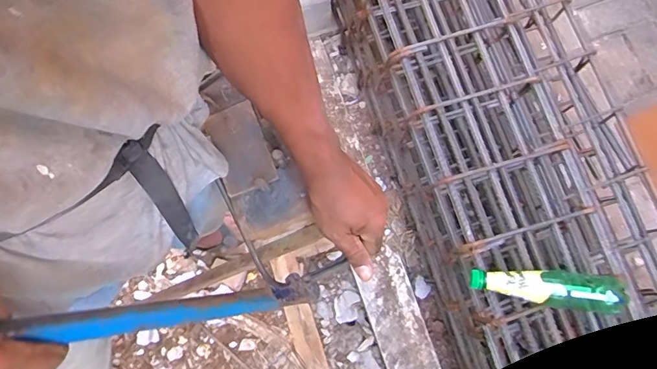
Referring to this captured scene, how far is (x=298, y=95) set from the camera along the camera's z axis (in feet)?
1.148

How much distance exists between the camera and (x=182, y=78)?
0.321 m

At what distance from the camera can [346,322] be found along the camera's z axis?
3.890 ft

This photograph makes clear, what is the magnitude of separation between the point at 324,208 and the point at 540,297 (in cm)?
44.3

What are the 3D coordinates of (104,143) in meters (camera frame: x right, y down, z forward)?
(-0.153, -0.028, 0.308)

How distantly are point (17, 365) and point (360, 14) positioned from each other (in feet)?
2.917

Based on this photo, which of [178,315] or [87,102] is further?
[178,315]

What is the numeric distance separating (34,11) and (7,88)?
0.037m

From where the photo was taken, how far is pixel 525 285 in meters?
0.694

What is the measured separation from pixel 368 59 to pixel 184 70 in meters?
0.791

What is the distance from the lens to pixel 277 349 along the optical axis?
45.26 inches

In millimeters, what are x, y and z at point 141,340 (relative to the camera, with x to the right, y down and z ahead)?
(-454, 380, 1094)

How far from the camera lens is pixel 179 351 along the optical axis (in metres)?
1.132

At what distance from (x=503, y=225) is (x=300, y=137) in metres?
0.713

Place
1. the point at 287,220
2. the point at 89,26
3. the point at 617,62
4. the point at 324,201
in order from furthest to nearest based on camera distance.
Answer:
the point at 617,62 > the point at 287,220 > the point at 324,201 > the point at 89,26

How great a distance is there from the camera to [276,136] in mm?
487

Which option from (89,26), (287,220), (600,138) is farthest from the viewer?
(600,138)

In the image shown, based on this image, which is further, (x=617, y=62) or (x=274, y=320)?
(x=617, y=62)

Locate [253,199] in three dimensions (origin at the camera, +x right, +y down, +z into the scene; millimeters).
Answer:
(-81, 16, 483)

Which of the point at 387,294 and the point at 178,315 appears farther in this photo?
the point at 387,294

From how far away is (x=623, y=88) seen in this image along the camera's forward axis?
1382mm

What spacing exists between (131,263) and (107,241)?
0.056 m

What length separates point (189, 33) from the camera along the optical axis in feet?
0.963
